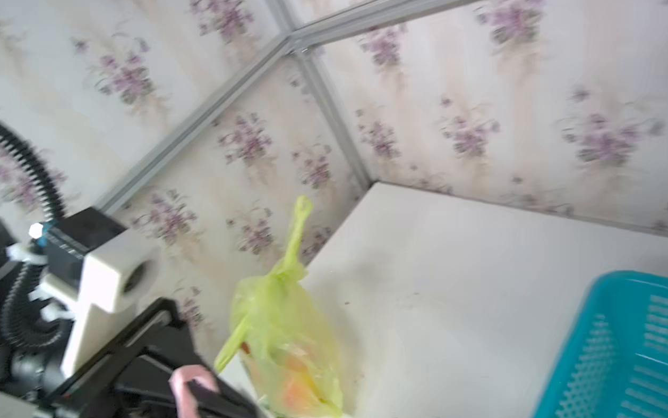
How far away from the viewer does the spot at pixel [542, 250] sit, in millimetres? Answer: about 600 millimetres
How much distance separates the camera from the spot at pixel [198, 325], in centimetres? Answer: about 77.2 centimetres
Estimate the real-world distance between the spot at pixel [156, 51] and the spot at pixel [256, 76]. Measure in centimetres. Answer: about 18.7 centimetres
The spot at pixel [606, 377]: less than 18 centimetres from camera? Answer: nope
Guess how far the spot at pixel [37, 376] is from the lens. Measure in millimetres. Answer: about 207 millimetres
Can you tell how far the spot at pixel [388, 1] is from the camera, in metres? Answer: about 0.599 metres
